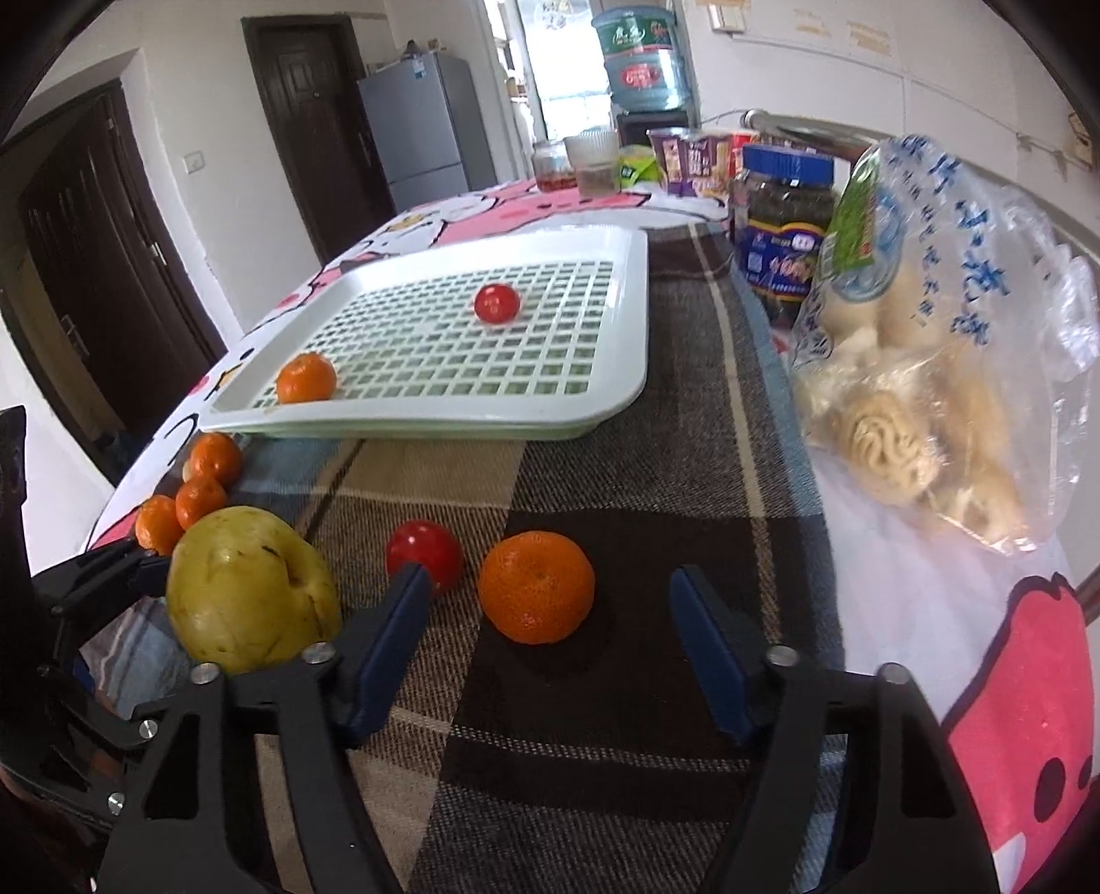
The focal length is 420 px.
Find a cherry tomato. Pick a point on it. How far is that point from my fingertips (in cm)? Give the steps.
Where the fingertips would meet: pixel (550, 575), depth ≈ 12.9 cm
Cherry tomato: pixel (421, 541), depth ≈ 14.4 cm
Forward = object depth - fingertip depth = 14.4 - 12.9 = 1.5 cm
Right of the fingertips ≈ -4.6 cm
Down from the fingertips ≈ -0.7 cm
Total distance = √(forward² + right² + down²) = √(1.5² + (-4.6)² + (-0.7)²) = 4.9 cm
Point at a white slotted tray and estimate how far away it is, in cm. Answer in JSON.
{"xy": [421, 367], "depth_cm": 25.5}
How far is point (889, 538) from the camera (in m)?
0.129
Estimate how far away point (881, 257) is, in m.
0.120
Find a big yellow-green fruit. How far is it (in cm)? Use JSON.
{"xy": [249, 591], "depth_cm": 9.6}
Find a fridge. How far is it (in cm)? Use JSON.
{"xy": [421, 106], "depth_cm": 164.8}
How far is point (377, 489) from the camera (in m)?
0.202
